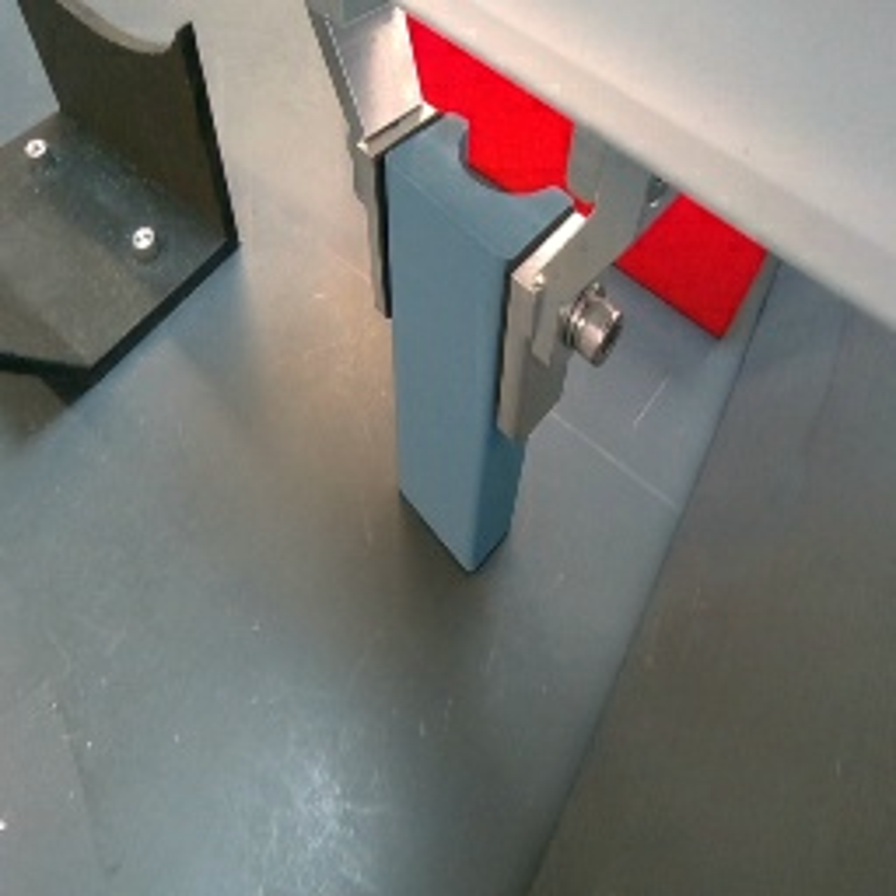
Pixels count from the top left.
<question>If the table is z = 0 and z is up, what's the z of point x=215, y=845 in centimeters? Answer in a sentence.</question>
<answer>Measured up from the table, point x=215, y=845 is at 0.0 cm.</answer>
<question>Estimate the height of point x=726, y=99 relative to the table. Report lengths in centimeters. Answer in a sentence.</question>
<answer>Measured up from the table, point x=726, y=99 is at 14.1 cm.</answer>
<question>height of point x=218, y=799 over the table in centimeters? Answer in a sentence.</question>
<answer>Point x=218, y=799 is 0.0 cm above the table.</answer>
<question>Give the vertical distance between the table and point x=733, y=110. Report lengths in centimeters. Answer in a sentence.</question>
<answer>Measured up from the table, point x=733, y=110 is at 14.1 cm.</answer>
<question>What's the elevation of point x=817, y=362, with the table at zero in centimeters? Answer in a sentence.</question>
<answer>Measured up from the table, point x=817, y=362 is at 3.1 cm.</answer>
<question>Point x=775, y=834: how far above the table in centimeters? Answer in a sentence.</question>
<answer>Measured up from the table, point x=775, y=834 is at 4.7 cm.</answer>
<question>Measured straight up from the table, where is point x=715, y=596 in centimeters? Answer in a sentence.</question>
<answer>Measured up from the table, point x=715, y=596 is at 2.5 cm.</answer>
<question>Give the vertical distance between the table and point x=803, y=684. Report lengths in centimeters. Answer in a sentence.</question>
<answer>Relative to the table, the height of point x=803, y=684 is 4.6 cm.</answer>
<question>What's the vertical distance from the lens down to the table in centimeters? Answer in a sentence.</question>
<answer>The lens's height over the table is 17.5 cm.</answer>
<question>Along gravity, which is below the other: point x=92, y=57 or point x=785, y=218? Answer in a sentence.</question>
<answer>The one that's lower is point x=92, y=57.</answer>
